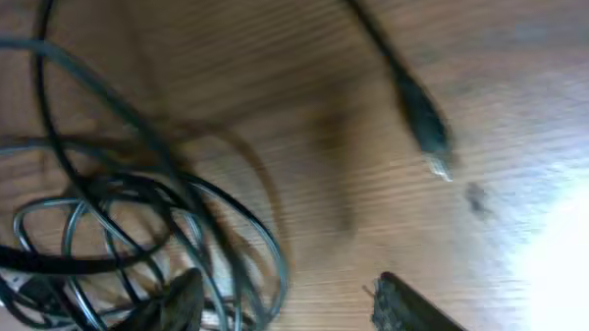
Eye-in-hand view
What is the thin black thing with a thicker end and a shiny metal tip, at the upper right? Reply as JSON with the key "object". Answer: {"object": "cable with a plug on its end"}
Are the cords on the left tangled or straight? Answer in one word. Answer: Tangled
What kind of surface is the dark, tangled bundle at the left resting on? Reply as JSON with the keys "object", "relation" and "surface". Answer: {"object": "tangled cables", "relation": "on", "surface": "wooden surface"}
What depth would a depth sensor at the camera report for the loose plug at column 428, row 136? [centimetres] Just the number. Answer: 9.7
